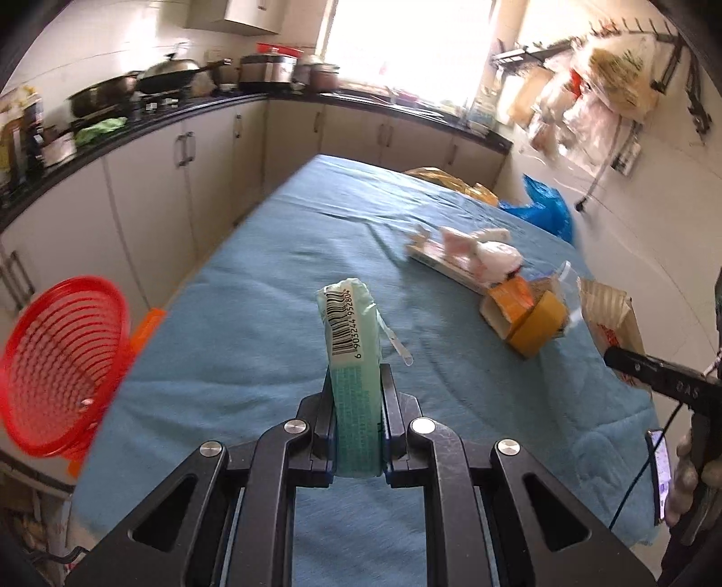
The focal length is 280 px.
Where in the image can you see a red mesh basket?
(63, 370)

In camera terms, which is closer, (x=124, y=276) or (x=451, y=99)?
(x=124, y=276)

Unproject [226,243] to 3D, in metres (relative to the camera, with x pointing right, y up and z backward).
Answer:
(-0.150, 0.064, -0.283)

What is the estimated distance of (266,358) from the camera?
0.658 ft

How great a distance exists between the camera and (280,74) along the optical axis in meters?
1.160

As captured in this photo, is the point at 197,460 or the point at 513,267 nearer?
the point at 197,460

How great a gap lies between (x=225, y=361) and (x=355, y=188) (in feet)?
1.237

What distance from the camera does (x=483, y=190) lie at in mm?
899

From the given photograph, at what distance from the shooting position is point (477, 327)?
0.278 metres

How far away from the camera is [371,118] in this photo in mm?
1297

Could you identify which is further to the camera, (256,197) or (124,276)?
(256,197)

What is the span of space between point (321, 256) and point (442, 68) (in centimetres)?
204.5

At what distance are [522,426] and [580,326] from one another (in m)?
0.248

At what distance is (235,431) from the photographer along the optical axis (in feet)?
0.510

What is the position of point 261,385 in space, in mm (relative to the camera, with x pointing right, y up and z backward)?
(-70, -61, -184)

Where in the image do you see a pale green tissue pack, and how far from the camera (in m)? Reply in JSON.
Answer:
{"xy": [350, 325], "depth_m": 0.093}

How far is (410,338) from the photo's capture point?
247 millimetres

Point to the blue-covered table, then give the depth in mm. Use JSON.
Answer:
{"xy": [253, 289], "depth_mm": 245}

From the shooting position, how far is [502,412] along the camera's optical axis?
20.9cm

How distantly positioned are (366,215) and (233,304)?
0.244m
